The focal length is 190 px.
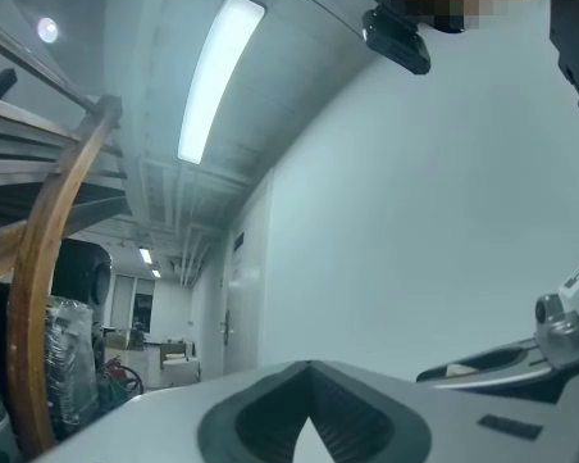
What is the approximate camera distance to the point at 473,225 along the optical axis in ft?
0.953

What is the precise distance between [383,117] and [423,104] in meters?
0.143

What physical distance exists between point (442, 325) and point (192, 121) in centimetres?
147.4

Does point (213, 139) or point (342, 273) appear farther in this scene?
point (213, 139)

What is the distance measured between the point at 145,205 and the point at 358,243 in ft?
8.058

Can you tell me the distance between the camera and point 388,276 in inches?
16.78

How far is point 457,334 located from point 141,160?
2156mm

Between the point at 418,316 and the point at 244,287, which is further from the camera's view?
the point at 244,287

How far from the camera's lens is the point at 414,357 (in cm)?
30.2

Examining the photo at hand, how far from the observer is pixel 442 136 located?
1.275ft

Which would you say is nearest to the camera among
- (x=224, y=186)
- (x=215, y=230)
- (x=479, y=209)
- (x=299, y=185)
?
(x=479, y=209)

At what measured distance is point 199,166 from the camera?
1.489 m

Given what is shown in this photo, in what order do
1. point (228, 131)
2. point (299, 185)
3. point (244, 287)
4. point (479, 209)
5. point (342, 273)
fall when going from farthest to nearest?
point (228, 131) → point (244, 287) → point (299, 185) → point (342, 273) → point (479, 209)

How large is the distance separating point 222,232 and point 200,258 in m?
1.136

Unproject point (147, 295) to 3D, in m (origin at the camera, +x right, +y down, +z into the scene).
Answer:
(-2.955, 1.195, 3.400)

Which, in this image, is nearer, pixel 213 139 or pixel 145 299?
pixel 213 139

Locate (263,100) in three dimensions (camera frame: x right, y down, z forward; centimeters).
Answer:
(-18.9, -91.4, 127.1)

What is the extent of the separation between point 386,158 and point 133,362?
5.314m

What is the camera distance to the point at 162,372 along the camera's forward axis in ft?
8.954

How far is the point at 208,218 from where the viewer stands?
8.161ft

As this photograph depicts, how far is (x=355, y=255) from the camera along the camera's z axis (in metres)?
0.539

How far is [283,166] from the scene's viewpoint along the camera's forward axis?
121.0 cm

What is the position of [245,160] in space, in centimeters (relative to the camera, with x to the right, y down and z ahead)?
(-40.7, -65.7, 178.6)
